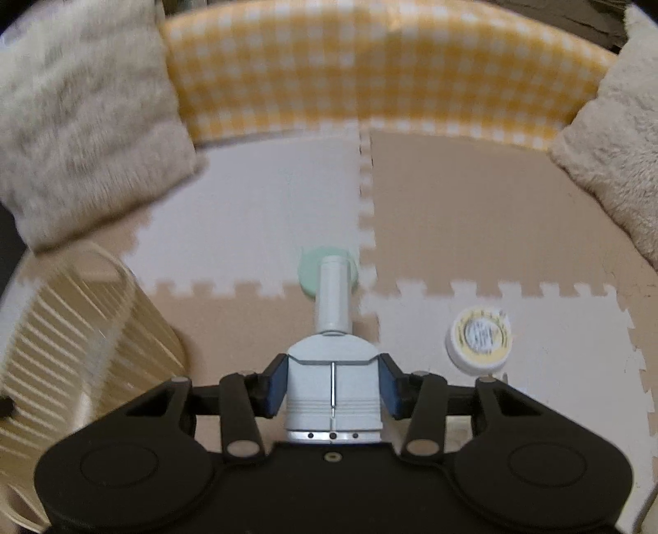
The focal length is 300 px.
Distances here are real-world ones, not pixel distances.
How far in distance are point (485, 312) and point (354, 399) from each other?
0.475ft

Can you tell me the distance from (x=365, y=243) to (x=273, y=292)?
98 millimetres

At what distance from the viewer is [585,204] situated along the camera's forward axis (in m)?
0.31

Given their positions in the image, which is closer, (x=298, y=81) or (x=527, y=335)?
(x=527, y=335)

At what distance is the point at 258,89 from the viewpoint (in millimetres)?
363

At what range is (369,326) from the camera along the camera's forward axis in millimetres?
238

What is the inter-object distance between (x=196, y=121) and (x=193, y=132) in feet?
0.07

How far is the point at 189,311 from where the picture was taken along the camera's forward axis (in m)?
0.26

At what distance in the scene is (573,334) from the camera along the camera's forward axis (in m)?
0.21

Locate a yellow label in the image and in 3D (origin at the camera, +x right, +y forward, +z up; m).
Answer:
(478,341), at (0.104, 0.204, -0.041)

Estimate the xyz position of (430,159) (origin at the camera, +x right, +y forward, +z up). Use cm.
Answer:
(12.6, 36.8, 16.6)

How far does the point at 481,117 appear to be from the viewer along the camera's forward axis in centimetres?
37.7

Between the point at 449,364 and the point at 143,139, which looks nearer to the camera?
the point at 449,364

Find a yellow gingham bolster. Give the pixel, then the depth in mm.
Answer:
(369, 70), 329 mm

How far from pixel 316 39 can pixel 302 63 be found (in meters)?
0.04

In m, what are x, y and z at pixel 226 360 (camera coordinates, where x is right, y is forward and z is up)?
(-0.086, 0.228, -0.060)

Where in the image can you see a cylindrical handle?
(334,295)

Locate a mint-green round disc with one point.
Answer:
(313, 273)

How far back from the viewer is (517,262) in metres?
0.26

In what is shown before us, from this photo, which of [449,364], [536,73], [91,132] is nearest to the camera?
[449,364]

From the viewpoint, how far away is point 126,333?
0.468ft
